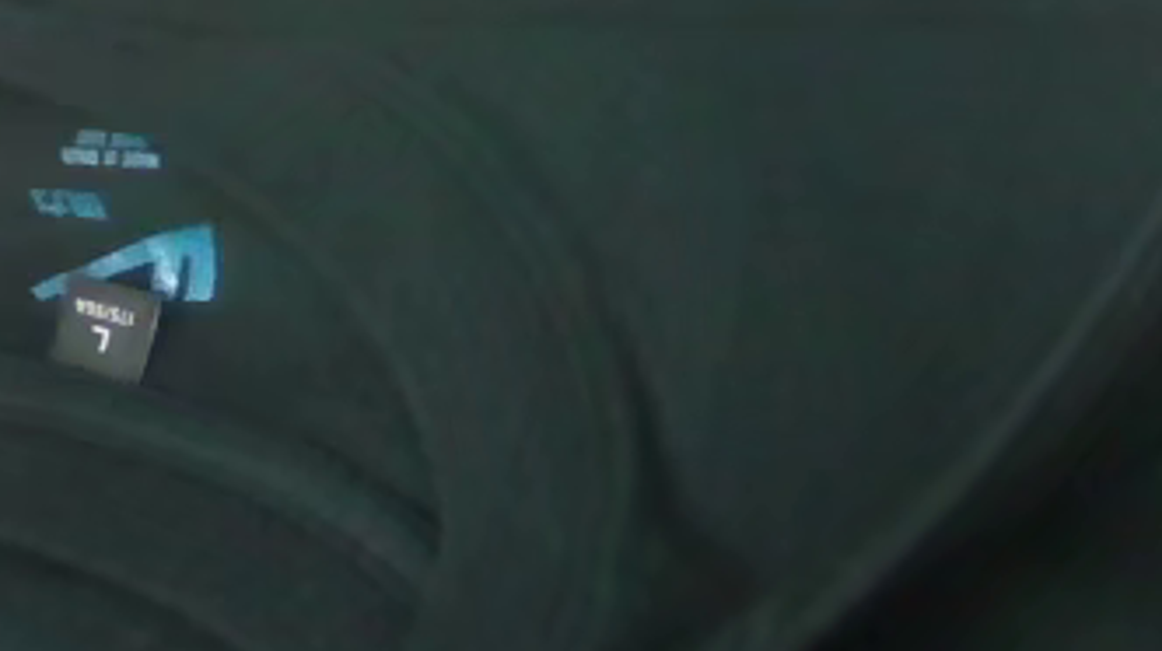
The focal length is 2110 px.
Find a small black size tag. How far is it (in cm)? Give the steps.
Location: (117, 337)
Edges: (95, 372), (117, 284)
Size in pixels = sqrt((117 - 95)**2 + (372 - 284)**2) = 91 px
True size ~ 1.4 cm
Distance from the camera = focal length * true size / size in pixels = 2110 * 1.4 / 91 = 32.5 cm
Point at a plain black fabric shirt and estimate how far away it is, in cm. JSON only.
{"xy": [1023, 302], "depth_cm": 25.9}
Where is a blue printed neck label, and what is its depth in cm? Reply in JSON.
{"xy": [117, 232], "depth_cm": 32.4}
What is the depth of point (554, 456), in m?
0.279
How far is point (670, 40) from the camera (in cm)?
29.9
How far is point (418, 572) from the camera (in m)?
0.281
